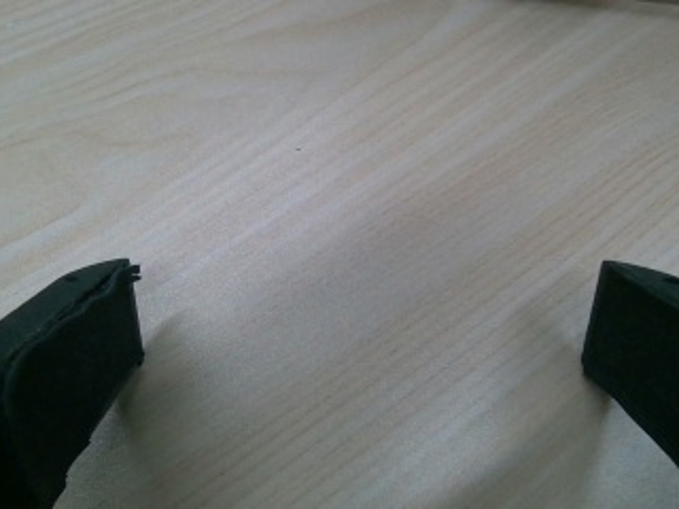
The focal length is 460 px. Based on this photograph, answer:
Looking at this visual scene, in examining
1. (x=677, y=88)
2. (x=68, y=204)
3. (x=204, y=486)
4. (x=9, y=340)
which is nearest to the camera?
(x=9, y=340)

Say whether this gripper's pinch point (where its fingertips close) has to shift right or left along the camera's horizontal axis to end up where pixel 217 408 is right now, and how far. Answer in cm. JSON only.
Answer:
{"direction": "left", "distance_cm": 3.0}

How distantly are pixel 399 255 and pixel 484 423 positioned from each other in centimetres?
4.0

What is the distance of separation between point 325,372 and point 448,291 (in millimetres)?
33

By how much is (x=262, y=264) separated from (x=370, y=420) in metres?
0.04

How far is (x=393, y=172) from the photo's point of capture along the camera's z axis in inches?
4.68

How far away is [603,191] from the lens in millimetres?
119

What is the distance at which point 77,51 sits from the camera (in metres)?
0.14

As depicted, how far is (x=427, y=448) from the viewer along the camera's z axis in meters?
0.09

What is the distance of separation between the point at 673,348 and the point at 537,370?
0.03 metres

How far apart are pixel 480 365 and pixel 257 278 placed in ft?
0.17

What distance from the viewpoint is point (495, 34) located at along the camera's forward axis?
0.14 m

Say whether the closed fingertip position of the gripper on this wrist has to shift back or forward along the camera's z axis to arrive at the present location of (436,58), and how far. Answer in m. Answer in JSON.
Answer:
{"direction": "forward", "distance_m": 0.024}

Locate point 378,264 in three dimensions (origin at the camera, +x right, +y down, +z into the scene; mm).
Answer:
(9, 2, 108)

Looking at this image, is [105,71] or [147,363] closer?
[147,363]

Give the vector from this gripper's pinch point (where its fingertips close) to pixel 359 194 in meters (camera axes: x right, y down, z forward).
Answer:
(0.000, -0.023, 0.002)

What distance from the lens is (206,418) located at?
0.300 feet

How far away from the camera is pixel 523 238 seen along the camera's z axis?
112 mm

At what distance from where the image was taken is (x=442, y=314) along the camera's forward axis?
0.10 metres

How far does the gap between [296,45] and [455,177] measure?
64 millimetres

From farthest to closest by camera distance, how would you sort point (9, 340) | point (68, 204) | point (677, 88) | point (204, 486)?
point (677, 88)
point (68, 204)
point (204, 486)
point (9, 340)

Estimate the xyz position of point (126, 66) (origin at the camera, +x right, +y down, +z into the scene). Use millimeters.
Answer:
(-63, -56, 133)

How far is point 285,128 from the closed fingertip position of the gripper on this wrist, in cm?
4.7

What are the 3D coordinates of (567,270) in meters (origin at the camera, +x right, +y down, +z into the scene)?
(0.053, 0.004, 0.109)

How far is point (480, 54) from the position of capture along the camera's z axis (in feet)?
0.46

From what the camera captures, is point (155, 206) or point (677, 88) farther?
point (677, 88)

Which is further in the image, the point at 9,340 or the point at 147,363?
the point at 147,363
